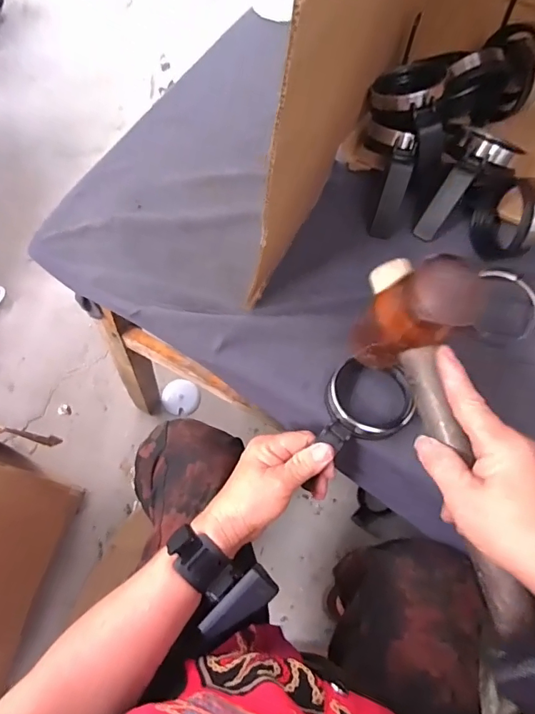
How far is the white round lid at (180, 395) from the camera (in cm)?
92.3
